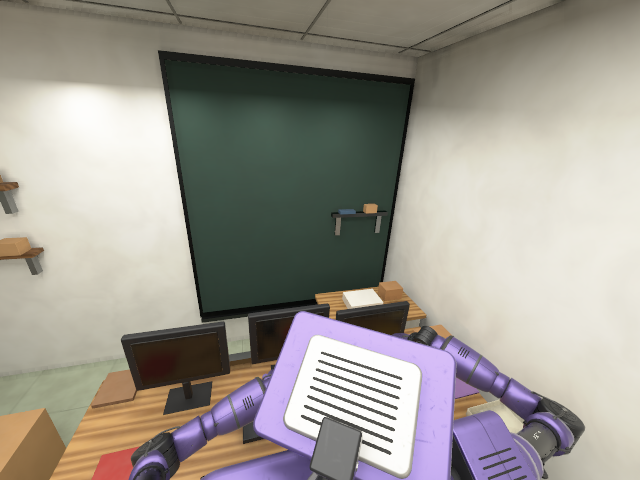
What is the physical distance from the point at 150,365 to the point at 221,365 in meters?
0.348

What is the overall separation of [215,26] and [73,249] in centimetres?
206.2

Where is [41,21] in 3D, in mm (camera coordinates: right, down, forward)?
(-1736, -1362, 1652)

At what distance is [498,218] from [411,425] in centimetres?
164.2

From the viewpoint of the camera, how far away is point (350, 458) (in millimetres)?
373

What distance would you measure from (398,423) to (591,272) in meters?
1.397

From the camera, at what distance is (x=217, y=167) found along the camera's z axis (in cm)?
221.1

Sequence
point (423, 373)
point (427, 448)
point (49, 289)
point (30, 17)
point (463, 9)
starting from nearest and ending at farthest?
1. point (427, 448)
2. point (423, 373)
3. point (463, 9)
4. point (30, 17)
5. point (49, 289)

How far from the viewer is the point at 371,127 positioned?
242.3 cm

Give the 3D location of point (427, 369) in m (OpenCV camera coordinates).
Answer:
(0.200, 0.241, 0.493)

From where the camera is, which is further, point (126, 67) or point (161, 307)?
point (161, 307)

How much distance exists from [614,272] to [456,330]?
1.107 metres

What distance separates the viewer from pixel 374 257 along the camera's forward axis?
2995 mm

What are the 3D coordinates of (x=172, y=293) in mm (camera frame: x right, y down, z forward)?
(-1422, 516, 2555)

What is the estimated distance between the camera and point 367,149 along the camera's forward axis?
8.176 ft

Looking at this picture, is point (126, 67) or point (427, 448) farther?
point (126, 67)

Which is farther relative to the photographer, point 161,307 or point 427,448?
point 161,307

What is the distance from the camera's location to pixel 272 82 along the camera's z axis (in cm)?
208.2

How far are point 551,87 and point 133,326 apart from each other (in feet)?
11.861

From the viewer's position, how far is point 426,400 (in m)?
0.466

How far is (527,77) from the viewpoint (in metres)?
1.454

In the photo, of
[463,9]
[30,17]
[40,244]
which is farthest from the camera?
[40,244]

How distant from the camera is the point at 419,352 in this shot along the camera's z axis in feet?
1.680
